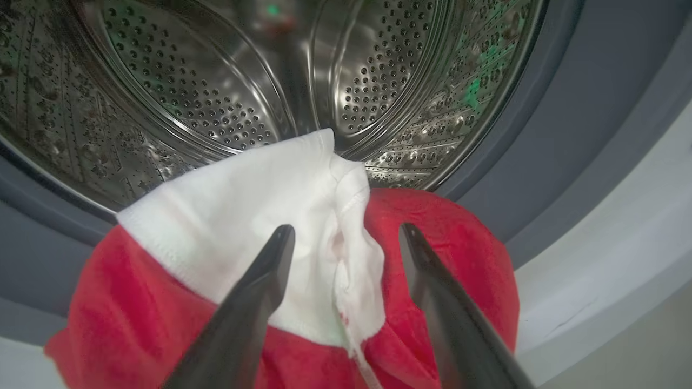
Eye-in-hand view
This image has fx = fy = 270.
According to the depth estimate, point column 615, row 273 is 13.6 cm from the camera.
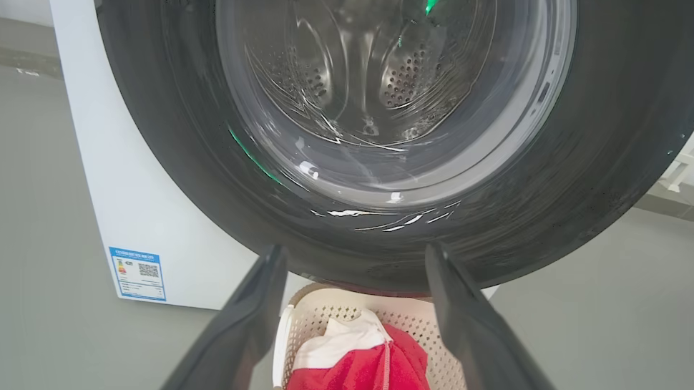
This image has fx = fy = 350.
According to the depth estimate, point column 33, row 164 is 74.0 cm from the camera.
